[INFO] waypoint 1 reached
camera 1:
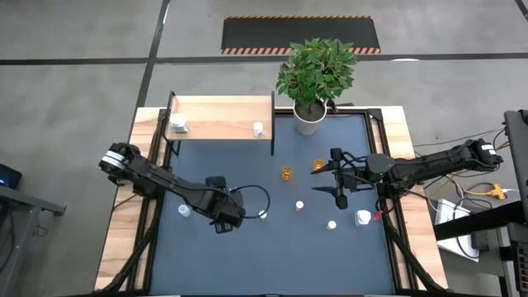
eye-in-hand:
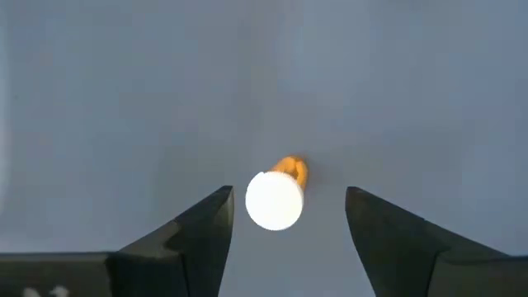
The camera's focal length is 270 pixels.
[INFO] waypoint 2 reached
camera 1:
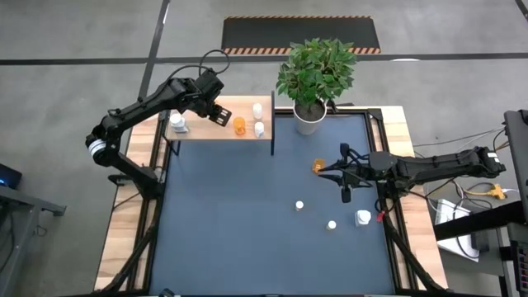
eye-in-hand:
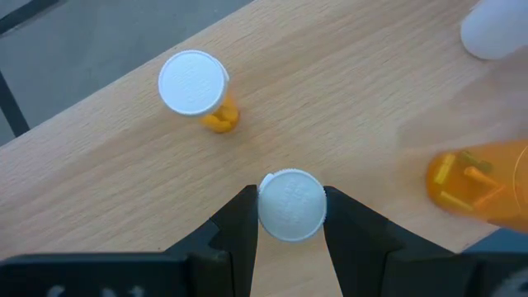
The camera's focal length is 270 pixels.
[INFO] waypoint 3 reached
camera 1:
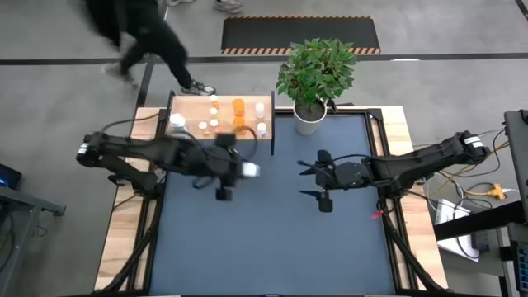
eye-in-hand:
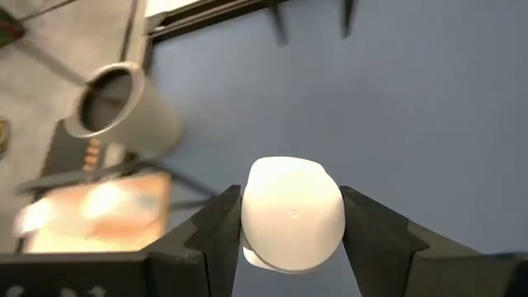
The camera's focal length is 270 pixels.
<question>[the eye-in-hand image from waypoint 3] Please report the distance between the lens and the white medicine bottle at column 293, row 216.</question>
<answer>Roughly 9.0 cm</answer>
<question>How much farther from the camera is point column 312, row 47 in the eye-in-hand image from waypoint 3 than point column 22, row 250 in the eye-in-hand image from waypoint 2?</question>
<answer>33.4 cm</answer>
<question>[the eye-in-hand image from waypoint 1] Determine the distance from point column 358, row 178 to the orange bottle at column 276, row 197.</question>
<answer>Roughly 7.2 cm</answer>
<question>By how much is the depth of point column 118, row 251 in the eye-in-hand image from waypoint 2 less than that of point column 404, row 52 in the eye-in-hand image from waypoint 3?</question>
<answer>27.2 cm</answer>
